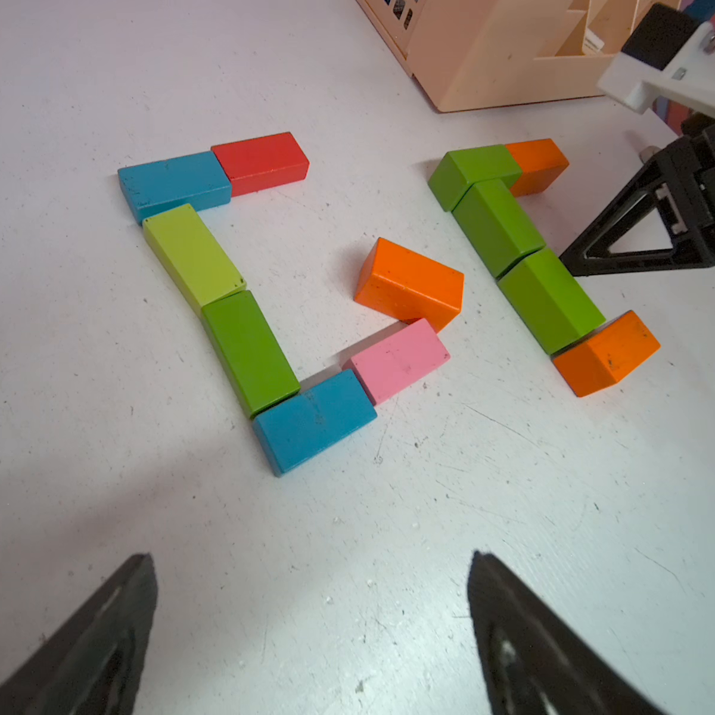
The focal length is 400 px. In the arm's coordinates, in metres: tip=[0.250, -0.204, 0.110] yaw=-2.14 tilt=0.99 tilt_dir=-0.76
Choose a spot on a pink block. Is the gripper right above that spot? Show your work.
Pink block: pixel (401, 359)
Going straight down, the gripper lands at: (249, 579)
Error right in the image: about 0.079 m
Error up in the image: about 0.104 m
Image right, in the arm's axes = (cos(yaw), sin(yaw)) = (cos(-2.14), sin(-2.14)) = (-0.539, -0.842)
Image up, in the arm's axes = (-sin(yaw), cos(yaw)) = (0.842, -0.539)
Move = error right * image right + error up * image up = 0.079 * (-0.539, -0.842) + 0.104 * (0.842, -0.539) = (0.045, -0.123) m
New position = tip + move = (0.250, -0.204) + (0.045, -0.123) = (0.295, -0.327) m
Length of the move = sqrt(0.045^2 + (-0.123)^2) = 0.131 m
Lined up (within 0.02 m)? 0.131 >= 0.02, so no
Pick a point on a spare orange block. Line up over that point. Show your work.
Spare orange block: pixel (410, 285)
Going straight down, the gripper lands at: (249, 579)
Error right in the image: about 0.081 m
Error up in the image: about 0.142 m
Image right, in the arm's axes = (cos(yaw), sin(yaw)) = (cos(-2.14), sin(-2.14)) = (-0.539, -0.842)
Image up, in the arm's axes = (-sin(yaw), cos(yaw)) = (0.842, -0.539)
Move = error right * image right + error up * image up = 0.081 * (-0.539, -0.842) + 0.142 * (0.842, -0.539) = (0.076, -0.145) m
New position = tip + move = (0.250, -0.204) + (0.076, -0.145) = (0.326, -0.349) m
Length of the move = sqrt(0.076^2 + (-0.145)^2) = 0.164 m
Lined up to begin with (within 0.02 m)? 0.164 >= 0.02, so no
